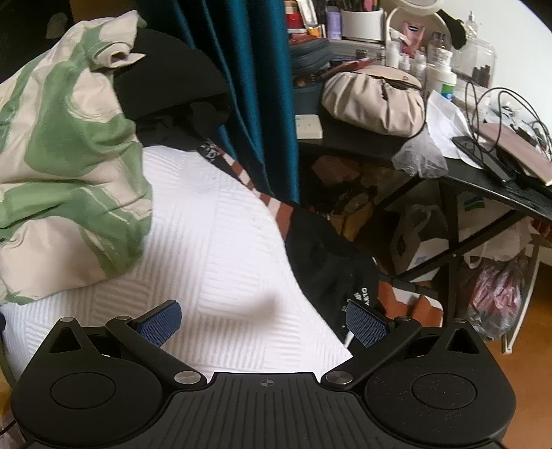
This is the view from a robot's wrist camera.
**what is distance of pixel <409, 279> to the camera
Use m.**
0.669

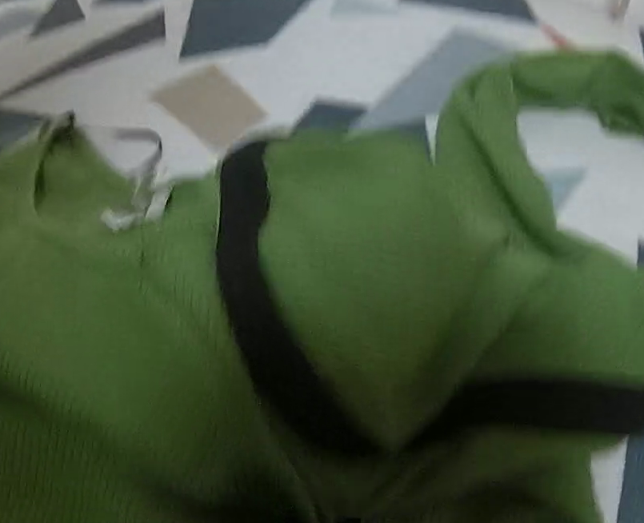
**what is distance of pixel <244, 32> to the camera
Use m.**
0.395

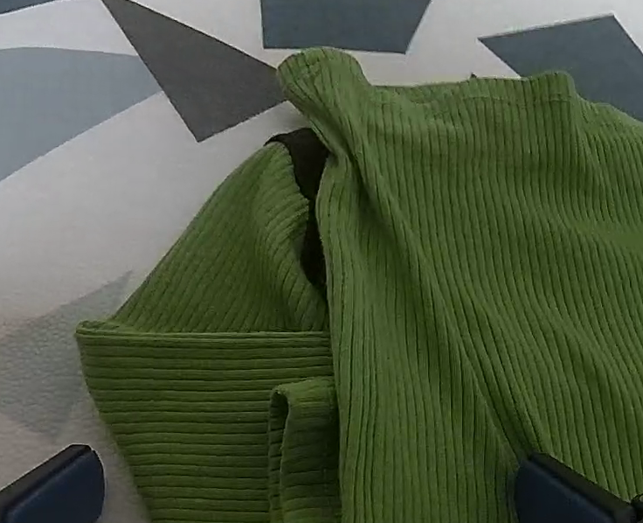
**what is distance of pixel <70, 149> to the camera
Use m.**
0.213

